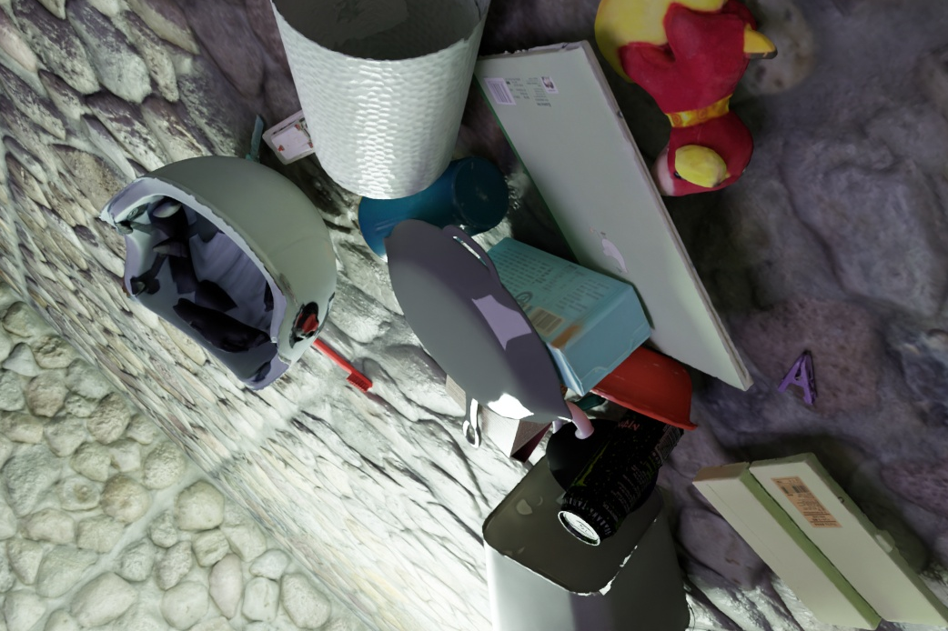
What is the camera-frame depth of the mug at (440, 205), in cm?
69.1
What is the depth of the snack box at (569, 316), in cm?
65.5
